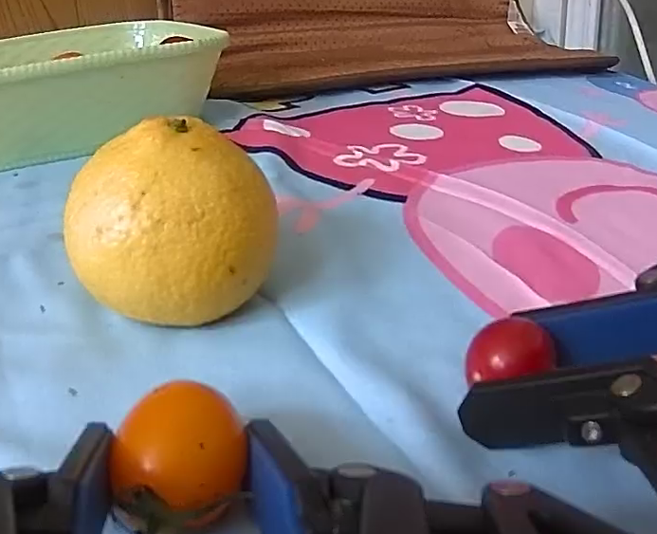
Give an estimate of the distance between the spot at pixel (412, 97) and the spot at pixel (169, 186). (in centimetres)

29.7 cm.

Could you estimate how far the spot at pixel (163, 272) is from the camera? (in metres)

0.191 m.

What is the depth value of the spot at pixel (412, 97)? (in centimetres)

45.5 cm.

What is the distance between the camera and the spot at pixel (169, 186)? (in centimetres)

19.1 cm.

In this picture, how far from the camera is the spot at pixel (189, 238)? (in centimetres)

19.0 cm.

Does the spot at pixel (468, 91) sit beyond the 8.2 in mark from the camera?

Yes.

